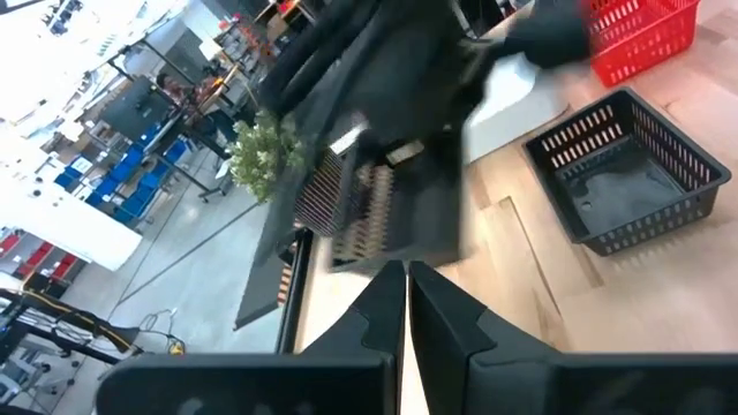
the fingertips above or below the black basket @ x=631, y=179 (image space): Below.
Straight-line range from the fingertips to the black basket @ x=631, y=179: 362 mm.
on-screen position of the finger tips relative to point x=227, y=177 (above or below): Below.
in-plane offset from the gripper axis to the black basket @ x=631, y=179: 247 mm to the right and 41 mm down.
